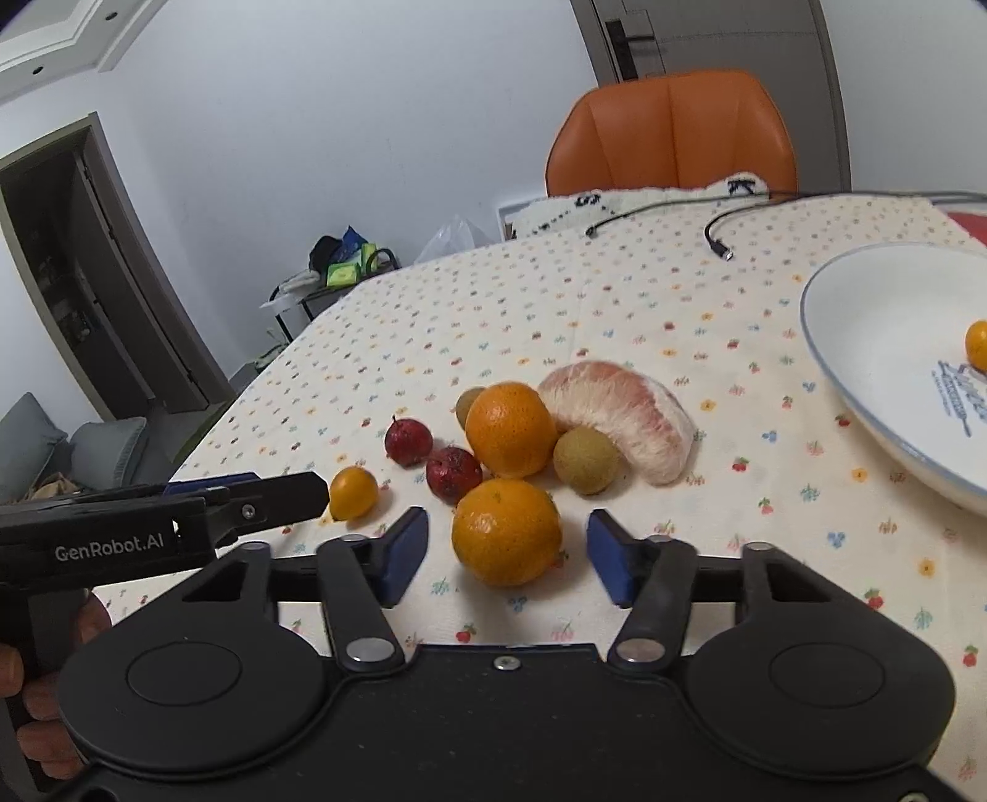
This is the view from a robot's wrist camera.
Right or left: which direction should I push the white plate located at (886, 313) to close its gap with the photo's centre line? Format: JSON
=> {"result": "left"}
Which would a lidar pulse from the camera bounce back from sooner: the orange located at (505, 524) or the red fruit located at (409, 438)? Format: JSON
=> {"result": "the orange"}
